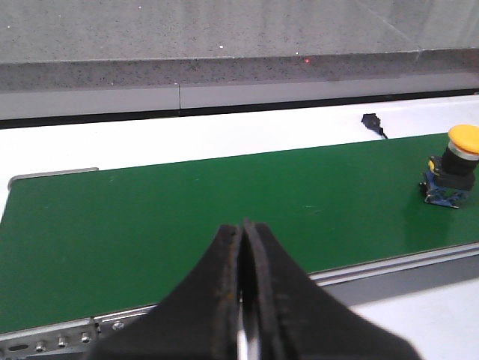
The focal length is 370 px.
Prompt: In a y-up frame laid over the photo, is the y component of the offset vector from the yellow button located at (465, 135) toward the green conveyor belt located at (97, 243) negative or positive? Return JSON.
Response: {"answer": "negative"}

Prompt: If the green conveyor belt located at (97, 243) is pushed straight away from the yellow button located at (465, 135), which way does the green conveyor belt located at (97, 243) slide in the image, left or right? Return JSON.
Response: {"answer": "left"}

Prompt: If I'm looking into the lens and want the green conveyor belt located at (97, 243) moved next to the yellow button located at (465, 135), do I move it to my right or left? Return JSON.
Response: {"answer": "left"}

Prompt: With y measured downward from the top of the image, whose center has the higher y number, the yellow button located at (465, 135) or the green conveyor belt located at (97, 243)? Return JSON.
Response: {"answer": "the green conveyor belt"}

